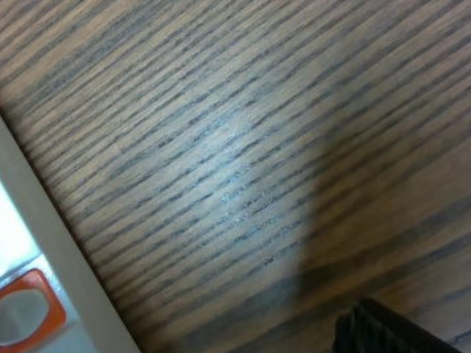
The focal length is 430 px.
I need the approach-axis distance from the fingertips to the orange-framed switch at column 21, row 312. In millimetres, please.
Around 9mm

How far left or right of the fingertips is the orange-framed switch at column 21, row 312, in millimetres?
Left by 38mm

